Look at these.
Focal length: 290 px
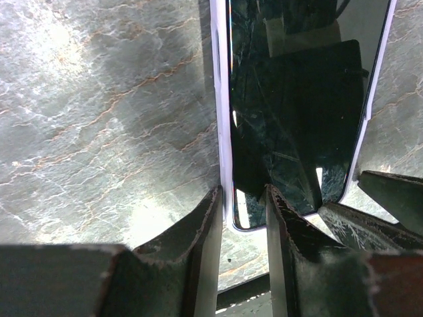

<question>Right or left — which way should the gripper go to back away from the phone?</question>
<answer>Left.</answer>
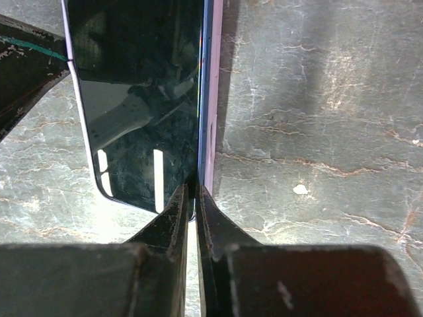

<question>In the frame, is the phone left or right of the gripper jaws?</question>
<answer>Left.</answer>
